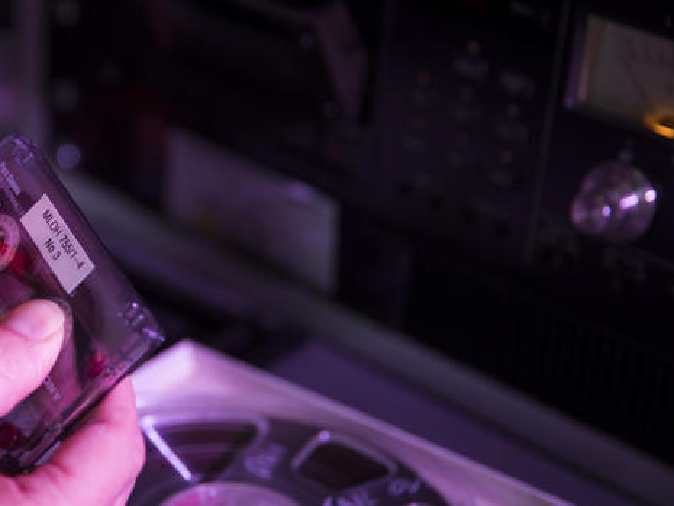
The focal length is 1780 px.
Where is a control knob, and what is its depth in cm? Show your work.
Pixel: (613, 202)
Edges: (570, 218), (654, 189)
Size in the image = sqrt((654 - 570)^2 + (218 - 189)^2) = 89 px
True size ≈ 3.7 cm
Distance from the camera = focal length * true size / size in the image = 1780 * 3.7 / 89 = 74.0 cm
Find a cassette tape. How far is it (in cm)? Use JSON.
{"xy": [26, 276], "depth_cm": 69.3}
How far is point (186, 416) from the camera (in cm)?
79.7
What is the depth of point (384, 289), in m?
0.883
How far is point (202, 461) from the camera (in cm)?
77.1
